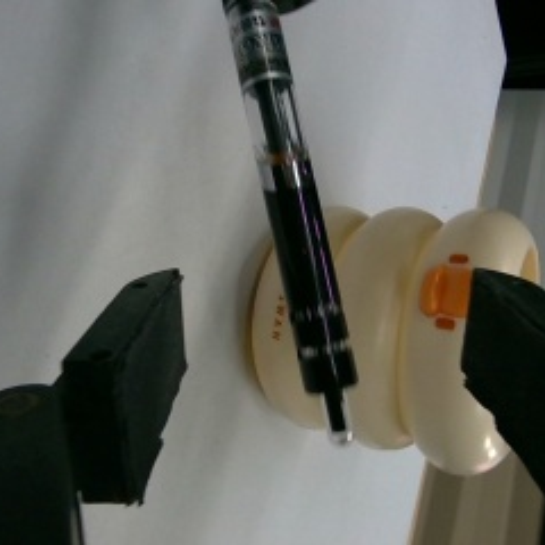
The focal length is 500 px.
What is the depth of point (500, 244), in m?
0.169
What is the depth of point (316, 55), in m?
0.234
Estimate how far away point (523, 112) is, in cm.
164.7
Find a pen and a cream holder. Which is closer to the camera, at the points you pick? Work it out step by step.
Pen: pixel (328, 373), depth ≈ 9.4 cm
Cream holder: pixel (409, 255), depth ≈ 17.8 cm
Comparison: 9.4 < 17.8
Closer to the camera: pen
